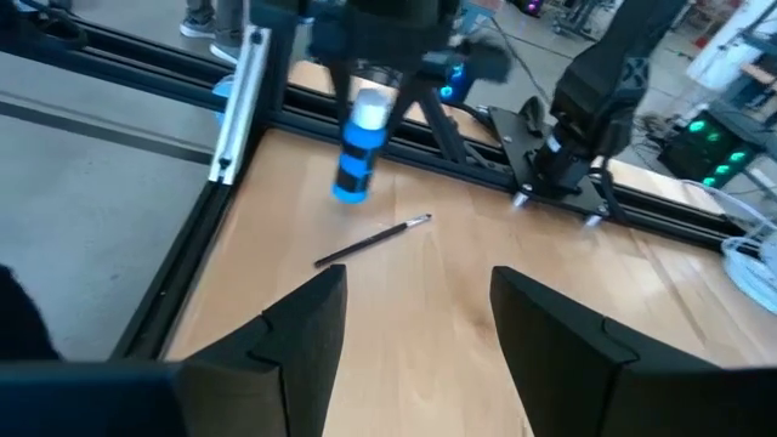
The lateral offset of the bottle at (358, 153) from the gripper fingertips is 3.3 cm to the left.
Looking down the gripper's axis, the fingertips are behind the bottle at (358, 153) by 22.0 cm.
